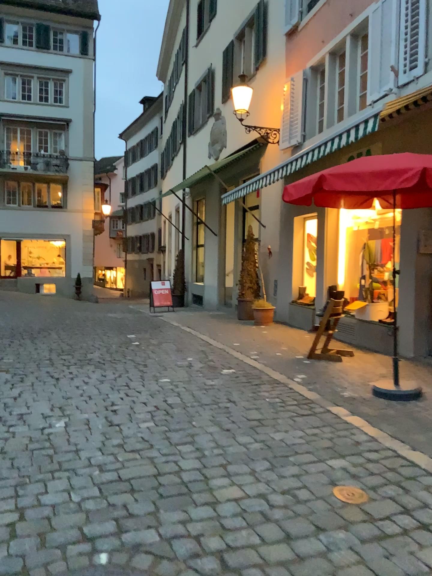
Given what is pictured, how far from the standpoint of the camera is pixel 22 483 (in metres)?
2.57

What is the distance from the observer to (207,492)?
8.31 ft

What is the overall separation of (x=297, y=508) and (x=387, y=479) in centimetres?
69

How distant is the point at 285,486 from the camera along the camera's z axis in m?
2.65

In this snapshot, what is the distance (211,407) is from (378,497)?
5.72 ft

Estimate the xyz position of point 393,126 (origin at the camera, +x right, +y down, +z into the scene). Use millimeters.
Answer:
(1522, -1326, 4062)

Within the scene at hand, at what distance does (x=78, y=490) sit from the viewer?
250 centimetres

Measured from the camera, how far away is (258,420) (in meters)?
3.74

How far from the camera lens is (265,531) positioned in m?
2.21

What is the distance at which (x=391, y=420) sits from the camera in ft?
12.2

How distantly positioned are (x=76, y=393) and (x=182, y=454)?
168 centimetres

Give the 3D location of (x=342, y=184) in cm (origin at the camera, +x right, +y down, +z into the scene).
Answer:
(101, -77, 378)

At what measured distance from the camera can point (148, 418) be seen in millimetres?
3717

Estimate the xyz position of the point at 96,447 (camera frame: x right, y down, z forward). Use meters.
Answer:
(-0.77, 1.07, 3.08)

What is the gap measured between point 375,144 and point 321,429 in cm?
252

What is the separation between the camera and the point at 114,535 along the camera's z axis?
6.93 ft
